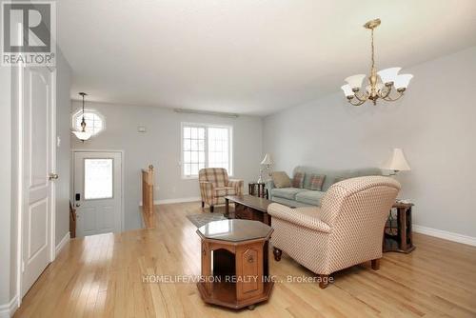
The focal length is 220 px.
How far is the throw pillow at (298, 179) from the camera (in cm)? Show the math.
Edges: (298, 171), (298, 188)
Real size ≈ 36.7 cm
Size in pixels = 188 − 171 = 17 px
Depth = focal length × real size / size in pixels = 220 × 36.7 / 17 = 474.9 cm
